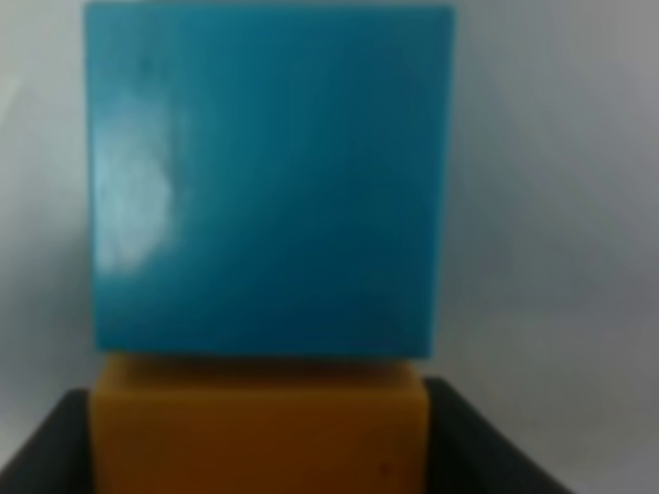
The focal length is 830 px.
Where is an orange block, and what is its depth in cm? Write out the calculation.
Pixel: (219, 453)
Edges: (93, 450), (425, 450)
Span in the image = 425 - 93 = 332 px
Real span ≈ 4.1 cm
Distance = focal length * real span / span in the image = 830 * 4.1 / 332 = 10.2 cm
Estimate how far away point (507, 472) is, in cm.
8.9
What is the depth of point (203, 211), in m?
0.099
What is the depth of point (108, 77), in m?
0.097
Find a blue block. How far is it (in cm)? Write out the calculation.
Pixel: (268, 138)
Edges: (91, 177), (443, 182)
Span in the image = sqrt((443 - 91)^2 + (182 - 177)^2) = 352 px
Real span ≈ 4.1 cm
Distance = focal length * real span / span in the image = 830 * 4.1 / 352 = 9.7 cm
